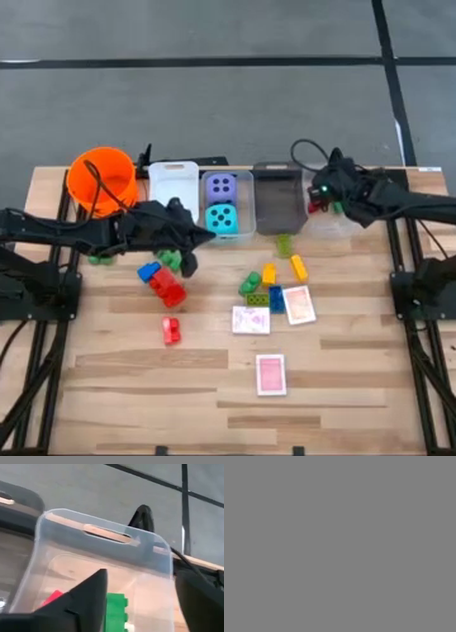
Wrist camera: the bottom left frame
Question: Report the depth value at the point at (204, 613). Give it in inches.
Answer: Roughly 2.9 inches.

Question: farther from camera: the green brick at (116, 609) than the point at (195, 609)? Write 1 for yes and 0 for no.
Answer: 1

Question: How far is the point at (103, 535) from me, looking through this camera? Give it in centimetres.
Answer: The camera is 21.9 centimetres from the point at (103, 535).

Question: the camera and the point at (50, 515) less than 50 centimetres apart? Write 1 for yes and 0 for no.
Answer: 1

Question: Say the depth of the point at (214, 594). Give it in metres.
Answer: 0.072 metres.

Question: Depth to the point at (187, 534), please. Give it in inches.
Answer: Its depth is about 60.6 inches.

